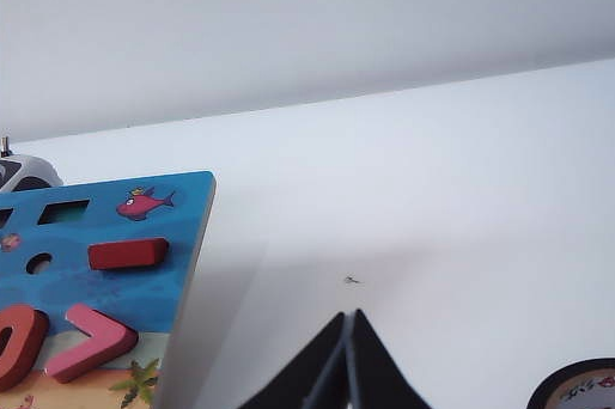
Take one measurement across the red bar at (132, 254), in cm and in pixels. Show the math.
Real size ≈ 3.4 cm
Endpoints: (89, 258), (166, 251)
Size in the image = √((166 - 89)² + (258 - 251)²) = 77 px
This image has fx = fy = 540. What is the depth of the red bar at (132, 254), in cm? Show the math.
Distance = focal length × real size / size in the image = 540 × 3.4 / 77 = 23.8 cm
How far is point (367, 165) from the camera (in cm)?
40.0
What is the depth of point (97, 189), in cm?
29.0
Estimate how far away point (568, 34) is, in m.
0.51
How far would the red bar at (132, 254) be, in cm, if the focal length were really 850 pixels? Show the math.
Distance = focal length × real size / size in the image = 850 × 3.4 / 77 = 37.5 cm
